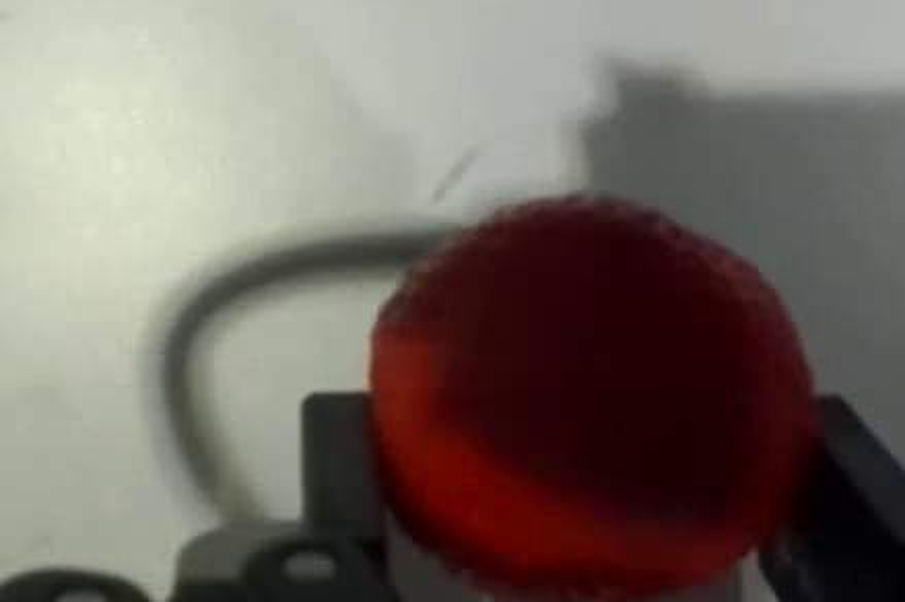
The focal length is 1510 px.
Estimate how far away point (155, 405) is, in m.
0.215
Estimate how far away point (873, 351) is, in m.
0.203
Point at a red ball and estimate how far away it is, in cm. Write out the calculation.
Pixel: (590, 384)
Endpoints: (378, 442), (807, 360)
Span in pixels = √((807 - 378)² + (442 - 360)²) = 437 px
Physical span ≈ 4.3 cm
Distance = focal length × physical span / span in pixels = 1510 × 4.3 / 437 = 14.9 cm
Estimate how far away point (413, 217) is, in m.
0.209
